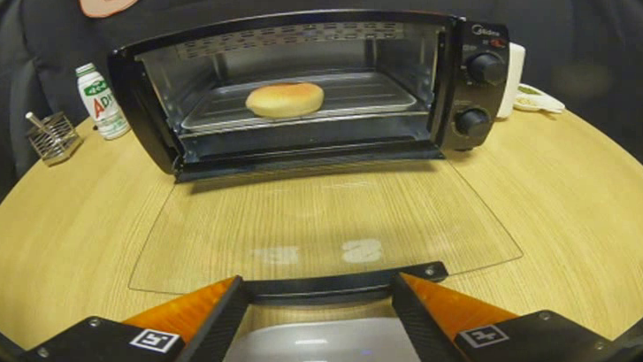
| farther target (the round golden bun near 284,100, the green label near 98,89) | green label |
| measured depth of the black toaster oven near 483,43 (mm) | 207 |
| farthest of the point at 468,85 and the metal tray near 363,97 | metal tray near 363,97 |
